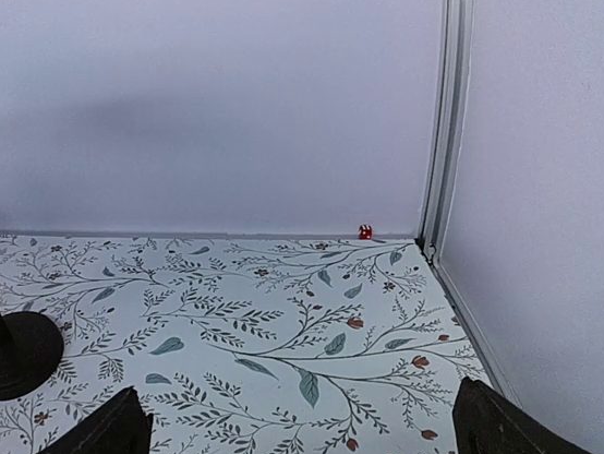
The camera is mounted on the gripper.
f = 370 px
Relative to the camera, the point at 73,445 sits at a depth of 0.061 meters.
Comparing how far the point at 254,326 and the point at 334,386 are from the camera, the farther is the point at 254,326.
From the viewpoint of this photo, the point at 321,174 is 0.495 meters away.
